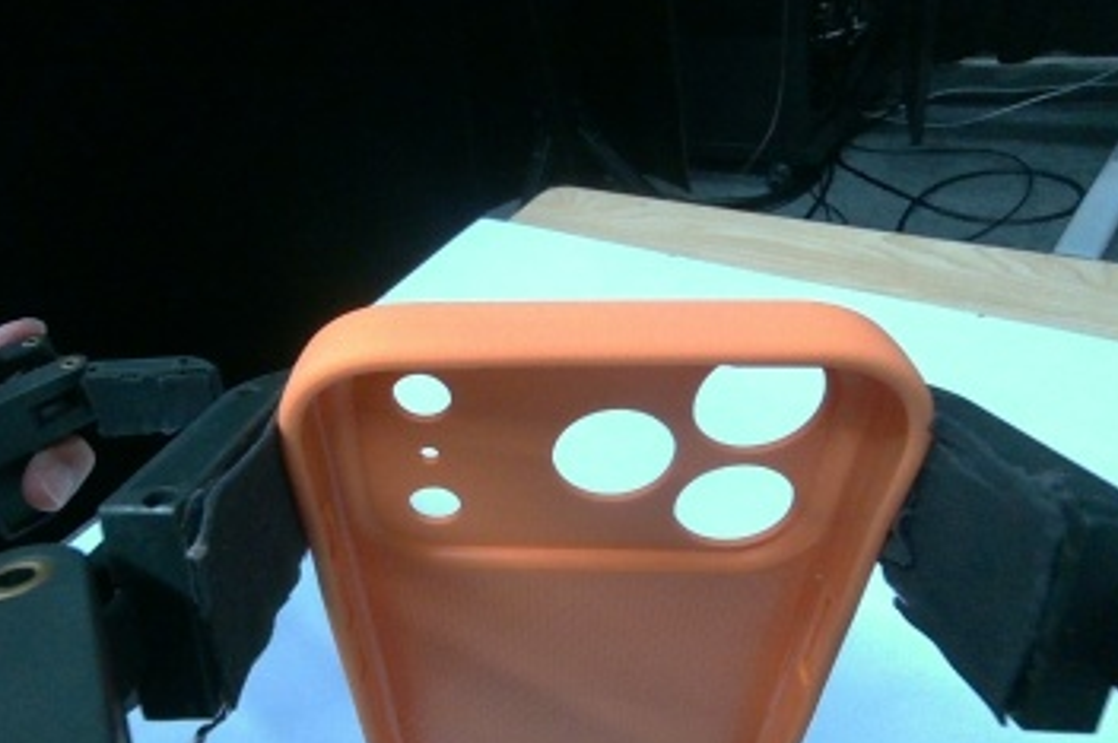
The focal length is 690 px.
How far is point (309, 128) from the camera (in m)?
1.11
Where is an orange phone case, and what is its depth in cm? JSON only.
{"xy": [563, 620], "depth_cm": 9.8}
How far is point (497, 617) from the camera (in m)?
0.10
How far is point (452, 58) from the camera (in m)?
1.34
